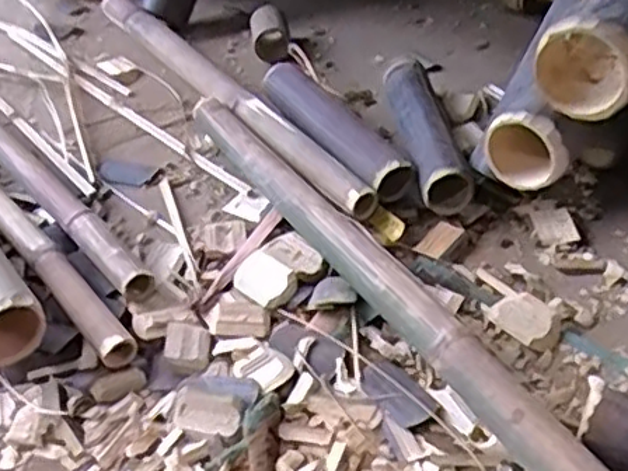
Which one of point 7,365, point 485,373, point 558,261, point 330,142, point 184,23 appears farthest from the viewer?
point 184,23

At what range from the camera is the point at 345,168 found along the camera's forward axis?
83.9 centimetres

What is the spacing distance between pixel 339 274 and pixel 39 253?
29.6 centimetres

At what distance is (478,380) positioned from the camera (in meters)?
0.626

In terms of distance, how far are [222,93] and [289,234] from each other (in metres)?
0.250

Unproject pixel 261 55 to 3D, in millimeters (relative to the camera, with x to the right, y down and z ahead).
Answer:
(-72, -247, 1075)

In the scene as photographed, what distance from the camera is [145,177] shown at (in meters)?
0.919

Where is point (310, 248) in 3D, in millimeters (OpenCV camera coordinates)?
(-4, 14, 801)

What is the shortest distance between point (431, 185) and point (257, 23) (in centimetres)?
42.6

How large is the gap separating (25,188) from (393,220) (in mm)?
419

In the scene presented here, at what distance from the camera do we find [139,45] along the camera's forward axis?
1.105 m

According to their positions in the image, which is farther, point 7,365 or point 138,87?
point 138,87

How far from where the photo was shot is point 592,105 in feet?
1.633

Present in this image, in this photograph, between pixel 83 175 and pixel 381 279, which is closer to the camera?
pixel 381 279

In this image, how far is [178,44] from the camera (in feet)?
3.524

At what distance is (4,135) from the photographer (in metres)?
0.974

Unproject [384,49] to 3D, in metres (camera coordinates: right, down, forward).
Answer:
(0.099, -0.260, 1.101)

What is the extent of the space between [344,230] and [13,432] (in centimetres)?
34.7

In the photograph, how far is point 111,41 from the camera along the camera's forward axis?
46.12 inches

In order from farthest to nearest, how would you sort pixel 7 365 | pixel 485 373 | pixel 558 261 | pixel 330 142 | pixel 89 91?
1. pixel 89 91
2. pixel 330 142
3. pixel 558 261
4. pixel 7 365
5. pixel 485 373

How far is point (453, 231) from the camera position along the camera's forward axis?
0.816 meters

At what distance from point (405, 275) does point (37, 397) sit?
0.345m

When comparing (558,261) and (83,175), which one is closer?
(558,261)
